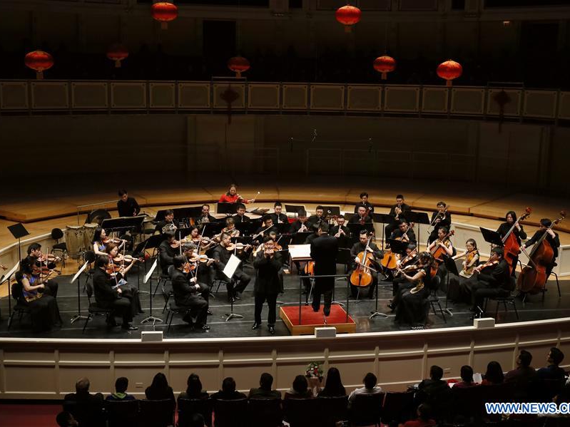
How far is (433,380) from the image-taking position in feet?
29.8

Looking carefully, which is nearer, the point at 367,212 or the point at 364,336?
the point at 364,336

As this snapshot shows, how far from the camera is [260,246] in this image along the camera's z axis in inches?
506

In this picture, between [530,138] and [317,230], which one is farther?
[530,138]

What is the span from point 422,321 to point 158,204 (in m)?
9.13

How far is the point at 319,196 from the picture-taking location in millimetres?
20479

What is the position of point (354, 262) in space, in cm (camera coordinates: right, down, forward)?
(124, 88, 1377)

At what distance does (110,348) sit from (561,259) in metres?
9.45

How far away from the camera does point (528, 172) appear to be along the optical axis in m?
22.1

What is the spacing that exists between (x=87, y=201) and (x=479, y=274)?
407 inches

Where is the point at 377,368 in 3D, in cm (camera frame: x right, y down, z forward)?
(128, 217, 1069)

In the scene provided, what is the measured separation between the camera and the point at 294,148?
2429 centimetres

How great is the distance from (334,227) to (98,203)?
6.55 m

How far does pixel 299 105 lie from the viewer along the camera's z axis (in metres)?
22.2

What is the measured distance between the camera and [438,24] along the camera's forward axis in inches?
944

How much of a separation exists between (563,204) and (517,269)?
4.96 metres

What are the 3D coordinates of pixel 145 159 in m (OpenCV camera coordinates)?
(-4.31, -1.67, 23.58)

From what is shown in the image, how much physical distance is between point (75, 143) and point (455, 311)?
13714mm

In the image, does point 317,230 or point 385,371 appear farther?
point 317,230

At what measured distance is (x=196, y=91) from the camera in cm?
2179

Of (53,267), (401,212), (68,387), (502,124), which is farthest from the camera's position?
(502,124)

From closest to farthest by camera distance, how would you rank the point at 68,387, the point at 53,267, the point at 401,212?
the point at 68,387
the point at 53,267
the point at 401,212

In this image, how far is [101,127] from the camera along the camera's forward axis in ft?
75.6
